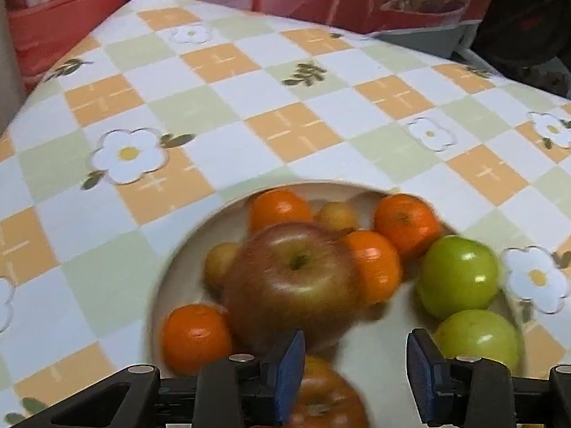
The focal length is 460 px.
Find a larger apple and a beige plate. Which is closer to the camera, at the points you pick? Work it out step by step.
Larger apple: at (292, 276), depth ~ 18.7 cm
Beige plate: at (370, 351), depth ~ 23.9 cm
Depths: 18.7 < 23.9
Closer to the camera: larger apple
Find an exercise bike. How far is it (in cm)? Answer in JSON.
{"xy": [534, 21], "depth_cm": 124.0}
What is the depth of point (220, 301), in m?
0.232
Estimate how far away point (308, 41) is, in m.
0.431
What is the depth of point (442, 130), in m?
0.383
